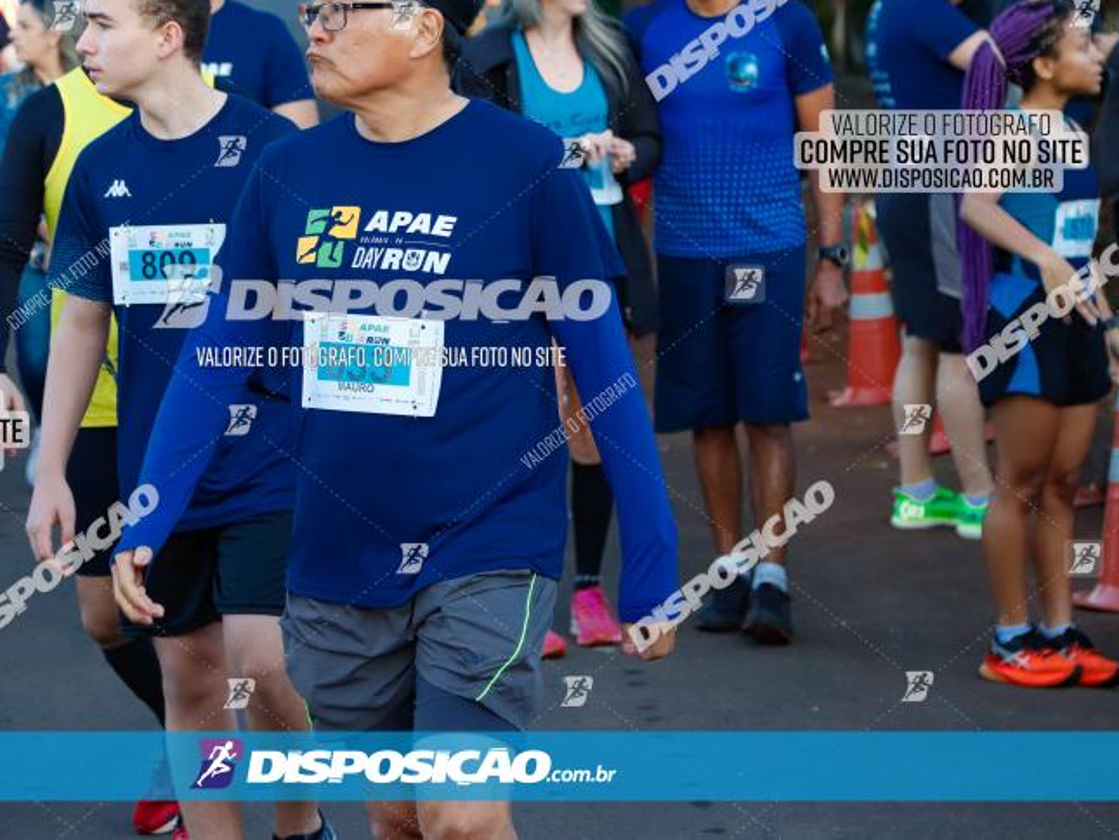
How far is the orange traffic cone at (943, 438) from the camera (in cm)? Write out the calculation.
Edge pixels: (930, 436), (990, 436)
Actual size ≈ 25.3 cm
Size in the image = 990 - 930 = 60 px
Focal length ≈ 2300 px
Depth = focal length × actual size / size in the image = 2300 × 25.3 / 60 = 969.8 cm
